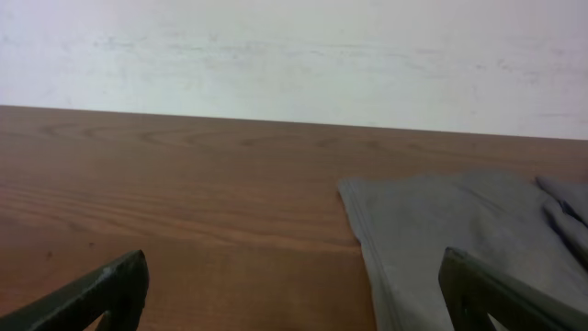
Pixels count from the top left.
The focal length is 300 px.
What's the approach distance from the fingertips to the grey cloth located at [480, 211]? In metres, please. Just the number.
0.249

How far is the grey cloth located at [480, 211] displaced sideways from the gripper fingers? In metres, please.
right: 0.241

